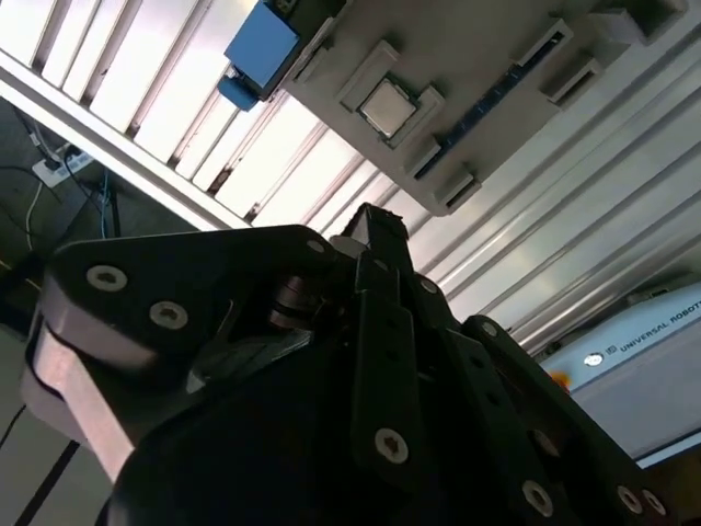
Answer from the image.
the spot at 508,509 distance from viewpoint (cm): 6.2
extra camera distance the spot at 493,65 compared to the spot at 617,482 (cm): 23.2
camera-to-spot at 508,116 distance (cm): 33.4
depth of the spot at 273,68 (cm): 18.1
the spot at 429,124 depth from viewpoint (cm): 33.8
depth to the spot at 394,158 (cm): 35.2
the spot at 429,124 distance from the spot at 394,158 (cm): 3.8
